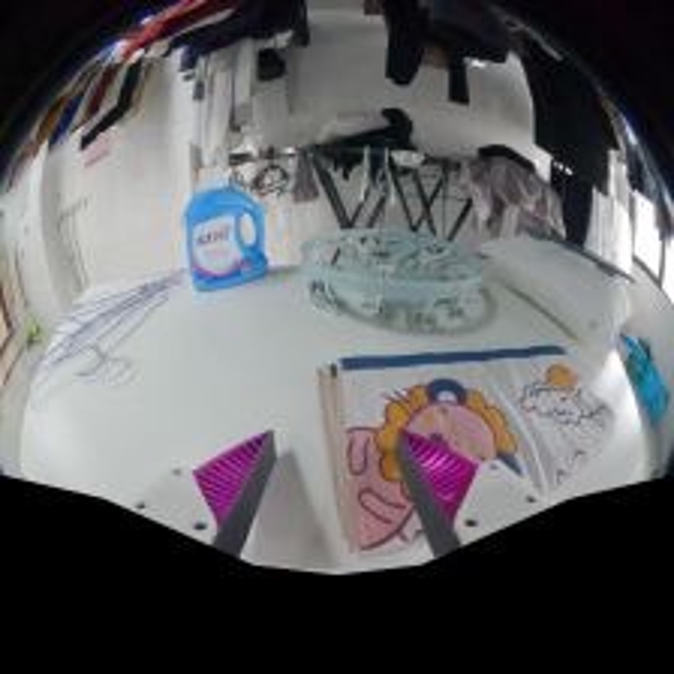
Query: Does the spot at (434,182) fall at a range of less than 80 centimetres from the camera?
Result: no
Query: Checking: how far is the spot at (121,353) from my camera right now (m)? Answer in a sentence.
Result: Along the camera's viewing axis, the spot at (121,353) is 0.286 metres out.
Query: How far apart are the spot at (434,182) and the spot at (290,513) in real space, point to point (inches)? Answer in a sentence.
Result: From the spot at (434,182) to the spot at (290,513) it is 53.1 inches.
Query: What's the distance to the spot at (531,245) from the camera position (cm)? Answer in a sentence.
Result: The spot at (531,245) is at a depth of 40.1 centimetres.
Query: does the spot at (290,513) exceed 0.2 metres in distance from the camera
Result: no
